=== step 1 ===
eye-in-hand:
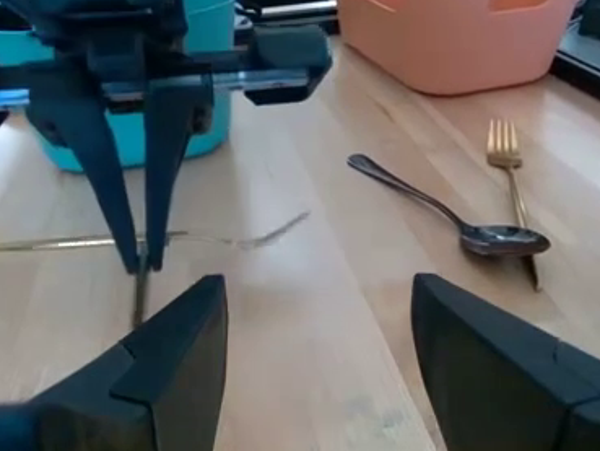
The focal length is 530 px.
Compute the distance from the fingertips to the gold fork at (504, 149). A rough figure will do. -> It measures 344 mm.
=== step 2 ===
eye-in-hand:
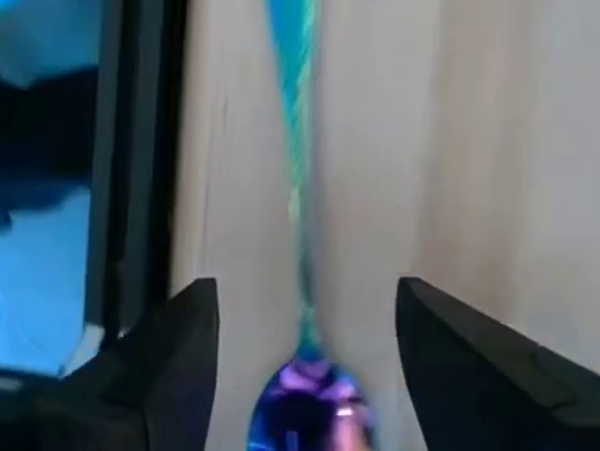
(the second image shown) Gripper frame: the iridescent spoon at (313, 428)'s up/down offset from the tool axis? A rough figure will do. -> 54 mm down in the tool frame.
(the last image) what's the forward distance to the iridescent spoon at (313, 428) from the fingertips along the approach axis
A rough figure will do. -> The iridescent spoon at (313, 428): 23 mm.
